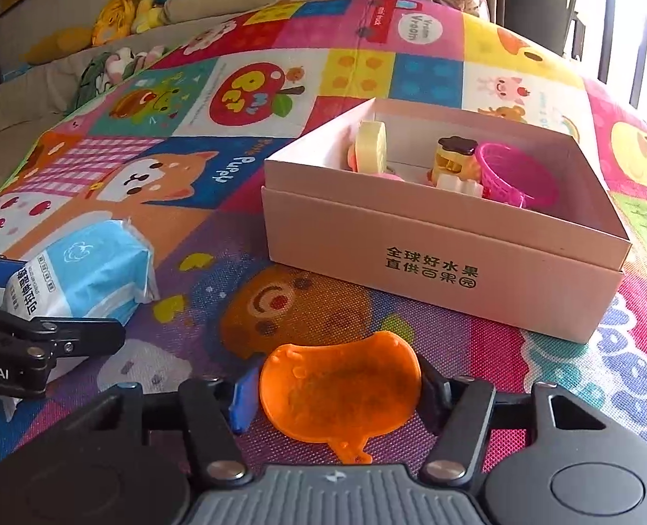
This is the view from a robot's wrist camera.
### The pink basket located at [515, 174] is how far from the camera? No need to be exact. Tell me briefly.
Roughly 29 cm from the viewpoint.

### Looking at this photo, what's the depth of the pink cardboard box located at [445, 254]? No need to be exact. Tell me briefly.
18 cm, roughly.

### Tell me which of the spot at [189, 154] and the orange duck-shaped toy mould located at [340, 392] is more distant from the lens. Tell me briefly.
The spot at [189, 154] is the more distant one.

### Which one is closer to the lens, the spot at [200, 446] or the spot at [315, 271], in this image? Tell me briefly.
the spot at [200, 446]

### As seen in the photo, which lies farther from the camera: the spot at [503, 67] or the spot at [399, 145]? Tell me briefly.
The spot at [503, 67] is the farther one.

